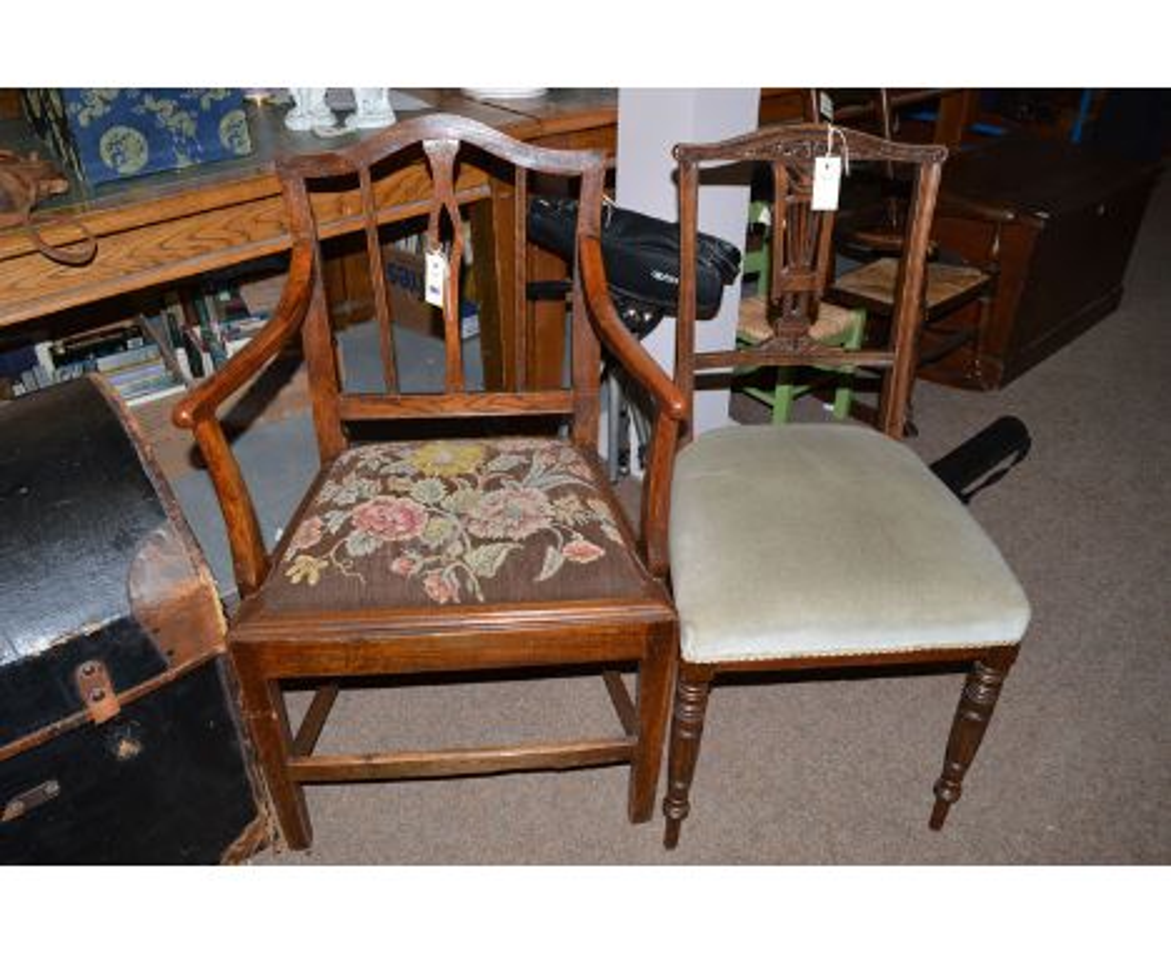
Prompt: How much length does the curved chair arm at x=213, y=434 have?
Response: Around 0.43 m

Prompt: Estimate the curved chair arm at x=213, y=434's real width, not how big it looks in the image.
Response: Around 0.05 m

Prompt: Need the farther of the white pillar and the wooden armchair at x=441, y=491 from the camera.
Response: The white pillar

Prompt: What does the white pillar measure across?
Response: Around 0.21 m

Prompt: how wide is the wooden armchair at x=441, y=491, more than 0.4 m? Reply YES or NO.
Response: YES

